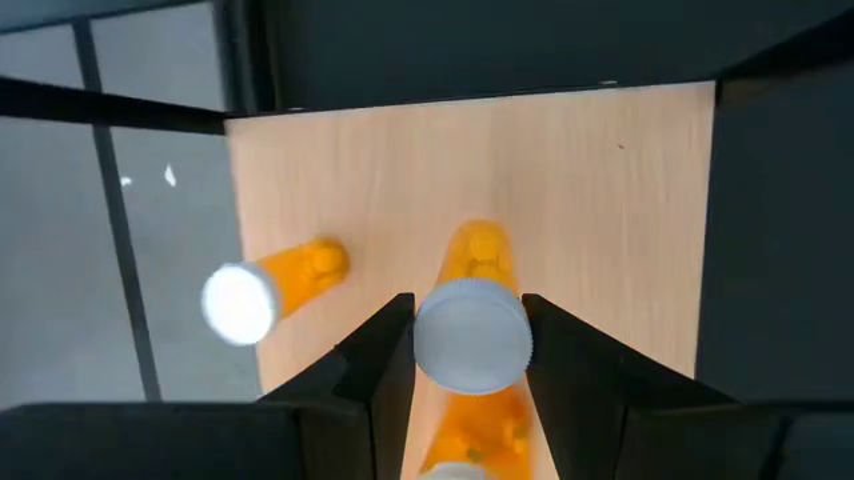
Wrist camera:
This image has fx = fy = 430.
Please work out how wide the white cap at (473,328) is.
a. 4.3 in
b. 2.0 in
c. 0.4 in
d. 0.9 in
d
